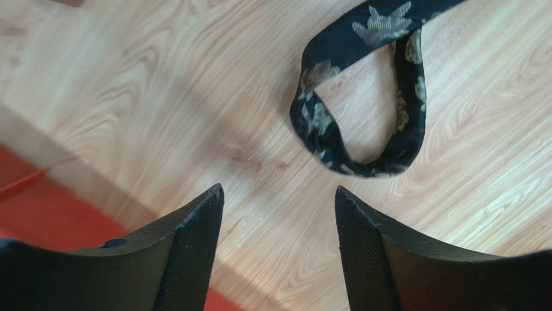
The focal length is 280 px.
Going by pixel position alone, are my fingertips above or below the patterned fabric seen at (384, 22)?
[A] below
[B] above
A
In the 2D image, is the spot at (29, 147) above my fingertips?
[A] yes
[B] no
A
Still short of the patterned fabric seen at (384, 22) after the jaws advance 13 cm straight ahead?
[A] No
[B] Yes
A
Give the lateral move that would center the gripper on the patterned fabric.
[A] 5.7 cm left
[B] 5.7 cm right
B
